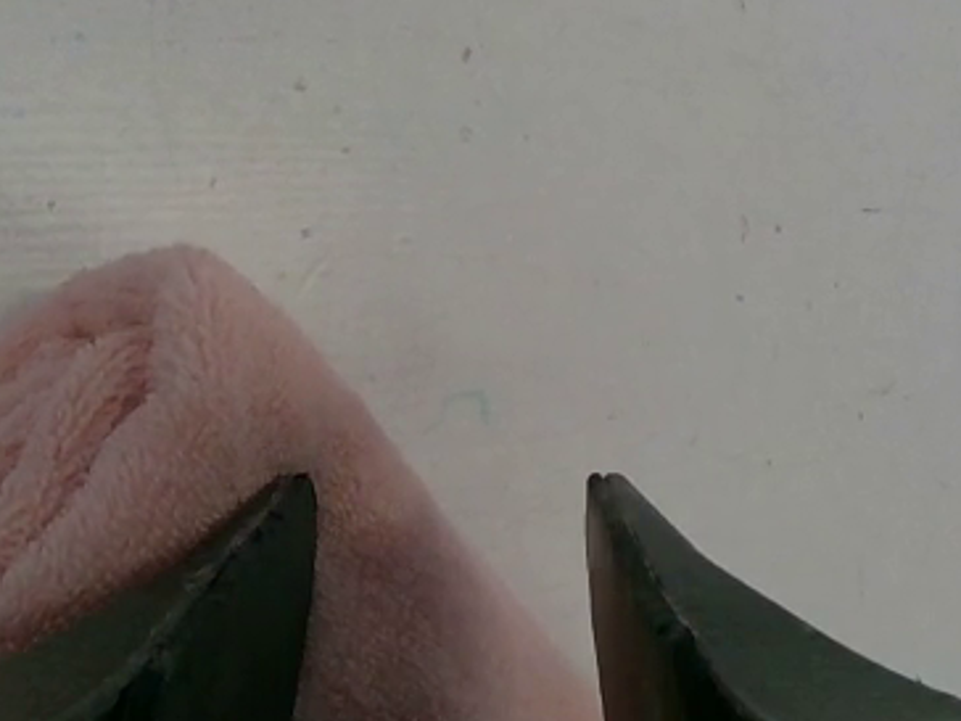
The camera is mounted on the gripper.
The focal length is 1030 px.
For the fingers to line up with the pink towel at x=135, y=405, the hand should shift 1.6 inches to the left.
